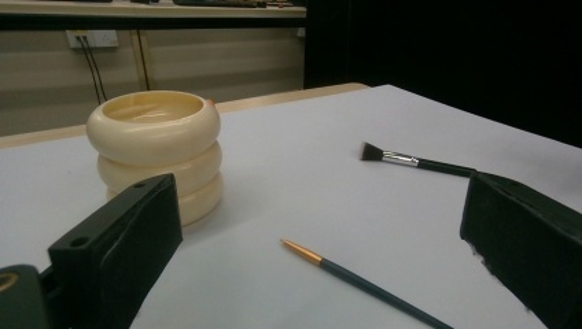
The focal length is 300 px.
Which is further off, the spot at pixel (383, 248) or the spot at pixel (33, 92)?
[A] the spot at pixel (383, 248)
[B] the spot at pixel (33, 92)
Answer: [B] the spot at pixel (33, 92)
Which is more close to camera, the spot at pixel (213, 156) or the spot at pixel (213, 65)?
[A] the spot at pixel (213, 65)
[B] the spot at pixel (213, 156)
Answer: [B] the spot at pixel (213, 156)
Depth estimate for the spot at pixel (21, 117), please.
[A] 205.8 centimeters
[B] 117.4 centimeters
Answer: [B] 117.4 centimeters
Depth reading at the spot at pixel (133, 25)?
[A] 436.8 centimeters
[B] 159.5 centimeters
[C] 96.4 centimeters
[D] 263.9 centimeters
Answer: [C] 96.4 centimeters
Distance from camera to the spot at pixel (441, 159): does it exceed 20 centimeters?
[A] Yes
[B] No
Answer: [A] Yes
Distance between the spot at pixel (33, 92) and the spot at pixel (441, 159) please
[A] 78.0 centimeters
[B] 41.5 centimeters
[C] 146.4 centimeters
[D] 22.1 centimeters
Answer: [C] 146.4 centimeters
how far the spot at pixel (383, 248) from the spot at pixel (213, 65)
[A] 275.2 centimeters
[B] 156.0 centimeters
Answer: [B] 156.0 centimeters
